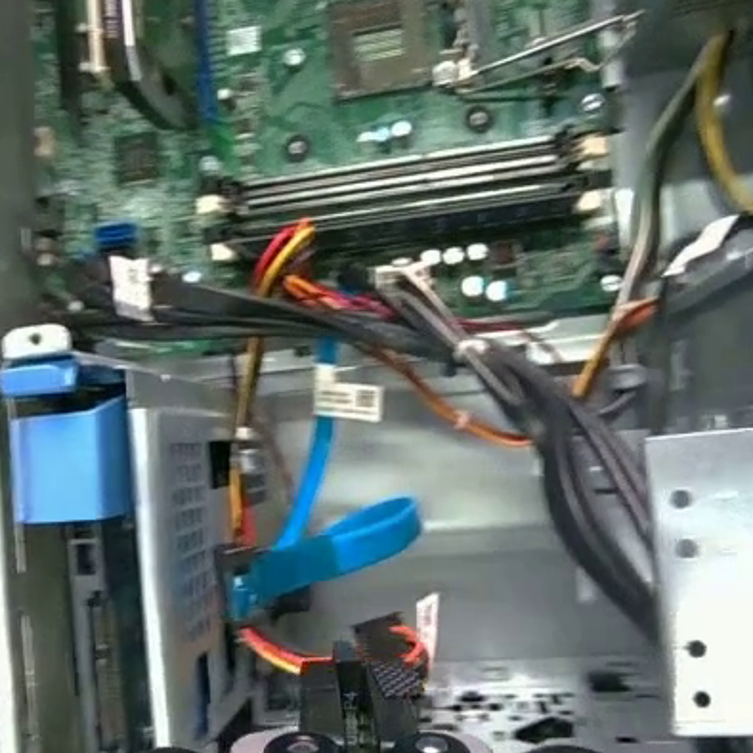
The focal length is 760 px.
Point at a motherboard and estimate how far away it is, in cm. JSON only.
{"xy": [400, 96], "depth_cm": 31.0}
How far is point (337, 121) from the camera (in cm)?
31.5
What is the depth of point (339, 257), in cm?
30.3
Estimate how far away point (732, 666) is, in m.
0.149
